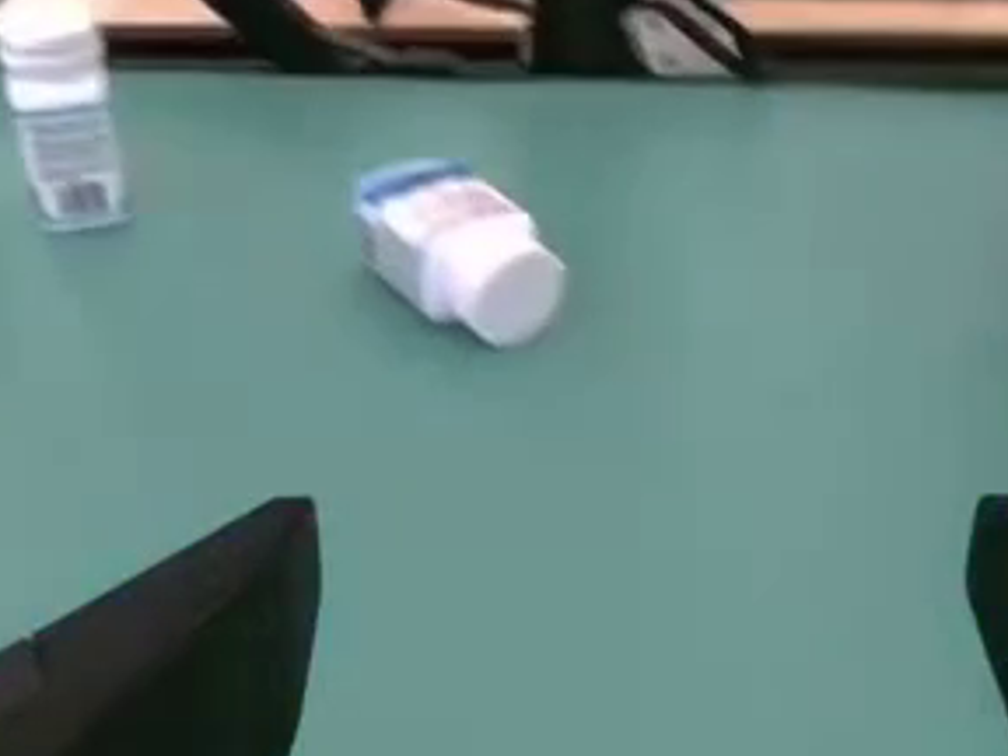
Question: How far is the white cap seen at (502, 271) from where the picture was taken?
A. 60.0 cm
B. 91.4 cm
C. 39.5 cm
D. 25.9 cm
Answer: C

Question: I'm curious how wide the white cap seen at (502, 271) is.
A. 21.1 cm
B. 4.5 cm
C. 12.6 cm
D. 7.6 cm
Answer: B

